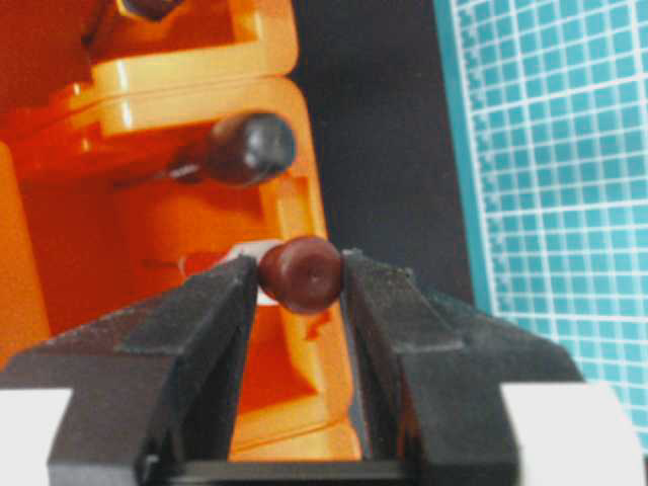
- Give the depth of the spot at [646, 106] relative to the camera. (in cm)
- Roughly 25.5 centimetres.
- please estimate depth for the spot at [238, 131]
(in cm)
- Roughly 16.4 centimetres.
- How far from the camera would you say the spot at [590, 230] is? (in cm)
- Roughly 28.1 centimetres.
